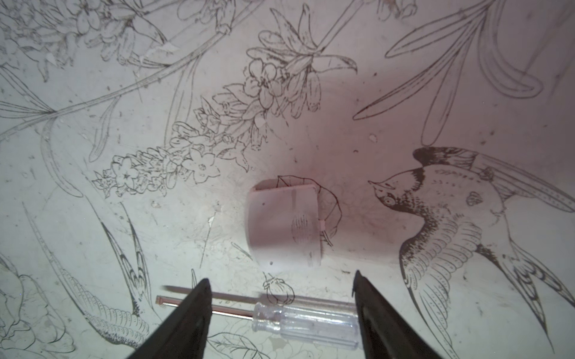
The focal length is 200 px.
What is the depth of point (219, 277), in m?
0.14
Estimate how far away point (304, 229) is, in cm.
12.1
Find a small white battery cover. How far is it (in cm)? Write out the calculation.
Location: (286, 226)
Edge pixels: (279, 187), (290, 270)
Size in the image = sqrt((290 - 279)^2 + (270 - 187)^2) = 84 px
True size ≈ 5.2 cm
Distance = focal length * true size / size in the image = 200 * 5.2 / 84 = 12.4 cm
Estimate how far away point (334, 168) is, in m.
0.11
